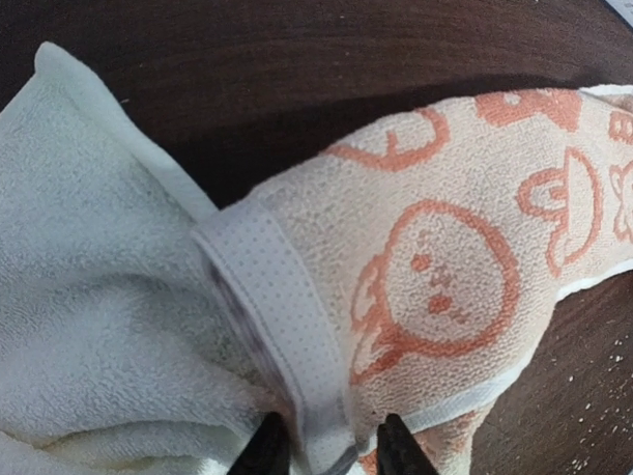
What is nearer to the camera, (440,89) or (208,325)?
(208,325)

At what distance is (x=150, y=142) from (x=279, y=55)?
5.0 cm

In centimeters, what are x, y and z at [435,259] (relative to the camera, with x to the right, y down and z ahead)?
(3.4, 0.6, 9.7)

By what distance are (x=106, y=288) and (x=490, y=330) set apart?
107 millimetres

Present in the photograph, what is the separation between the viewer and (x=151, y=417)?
0.076 metres

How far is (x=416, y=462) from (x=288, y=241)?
0.184 feet

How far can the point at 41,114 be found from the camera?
78mm

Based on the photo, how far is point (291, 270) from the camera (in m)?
0.068

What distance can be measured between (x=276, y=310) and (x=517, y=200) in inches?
3.29

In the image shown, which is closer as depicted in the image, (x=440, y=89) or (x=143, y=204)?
(x=143, y=204)

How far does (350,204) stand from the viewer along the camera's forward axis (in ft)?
0.260

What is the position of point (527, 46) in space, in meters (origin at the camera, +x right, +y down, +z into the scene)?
(0.101, -0.094, 0.131)

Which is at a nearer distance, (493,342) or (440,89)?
(493,342)

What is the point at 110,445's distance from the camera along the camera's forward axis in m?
0.075

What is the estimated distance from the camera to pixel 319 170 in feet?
0.257

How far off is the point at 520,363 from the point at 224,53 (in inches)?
5.19

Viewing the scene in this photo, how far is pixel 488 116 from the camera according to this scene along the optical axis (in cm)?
10.5

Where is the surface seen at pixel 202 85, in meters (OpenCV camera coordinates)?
(-0.036, -0.047, 0.098)

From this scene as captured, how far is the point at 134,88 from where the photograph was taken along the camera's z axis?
9.3cm

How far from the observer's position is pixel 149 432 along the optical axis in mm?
79
